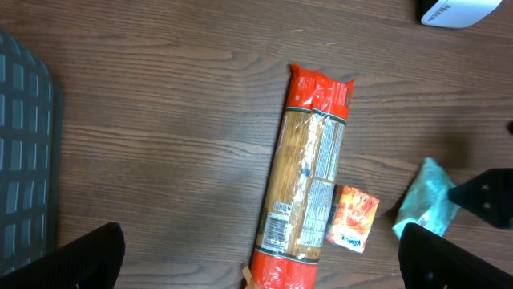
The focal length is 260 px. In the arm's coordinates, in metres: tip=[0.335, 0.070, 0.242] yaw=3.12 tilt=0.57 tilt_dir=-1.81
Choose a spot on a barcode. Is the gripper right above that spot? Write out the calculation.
Barcode: at (275, 234)
Where the gripper would land: (231, 189)
Error right in the picture ≈ 0.053 m
Error up in the picture ≈ -0.051 m
Picture right, in the arm's axes = (cos(yaw), sin(yaw)) = (cos(3.12), sin(3.12)) = (-1.000, 0.022)
Picture up, in the arm's axes = (-sin(yaw), cos(yaw)) = (-0.022, -1.000)
Move = error right × picture right + error up × picture up = 0.053 × (-1.000, 0.022) + (-0.051) × (-0.022, -1.000) = (-0.052, 0.052) m
Goal = tip + move = (0.335, 0.070) + (-0.052, 0.052) = (0.283, 0.122) m
Distance to move = √((-0.052)² + 0.052²) = 0.074 m
Lined up (within 0.02 m)? 0.074 ≥ 0.02, so no
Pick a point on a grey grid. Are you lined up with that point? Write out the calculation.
Grey grid: at (26, 80)
Where the gripper would land: (231, 189)
Error right in the picture ≈ -0.204 m
Error up in the picture ≈ 0.111 m
Picture right, in the arm's axes = (cos(yaw), sin(yaw)) = (cos(3.12), sin(3.12)) = (-1.000, 0.022)
Picture up, in the arm's axes = (-sin(yaw), cos(yaw)) = (-0.022, -1.000)
Move = error right × picture right + error up × picture up = -0.204 × (-1.000, 0.022) + 0.111 × (-0.022, -1.000) = (0.202, -0.115) m
Goal = tip + move = (0.335, 0.070) + (0.202, -0.115) = (0.537, -0.045) m
Distance to move = √(0.202² + (-0.115)²) = 0.232 m
Lined up (within 0.02 m)? 0.232 ≥ 0.02, so no
